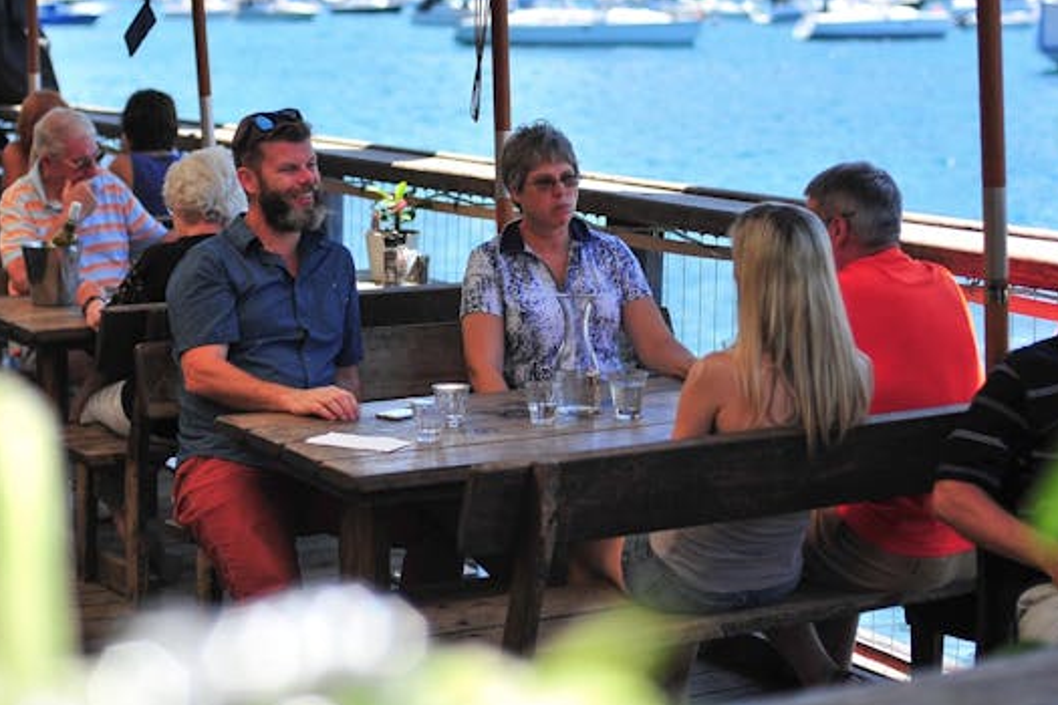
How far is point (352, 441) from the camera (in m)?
4.27
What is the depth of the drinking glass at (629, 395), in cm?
445.3
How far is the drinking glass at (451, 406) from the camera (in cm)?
436.3
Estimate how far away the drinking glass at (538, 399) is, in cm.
446.1
